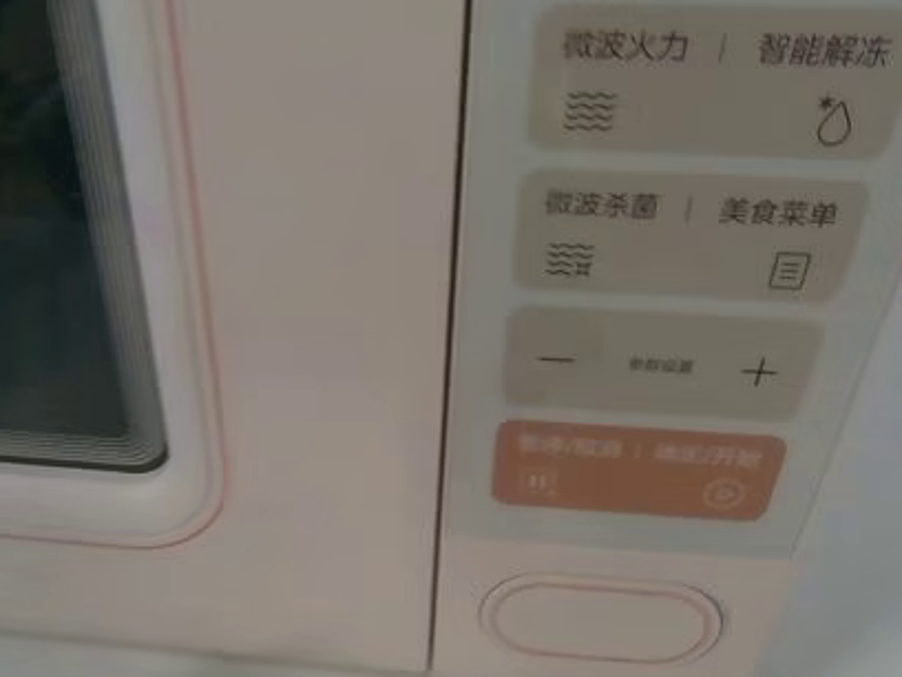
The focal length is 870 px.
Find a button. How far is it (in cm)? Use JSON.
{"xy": [604, 618], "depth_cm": 21.0}
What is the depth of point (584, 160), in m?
0.15
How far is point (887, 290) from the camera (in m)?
0.15
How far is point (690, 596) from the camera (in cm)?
20.2
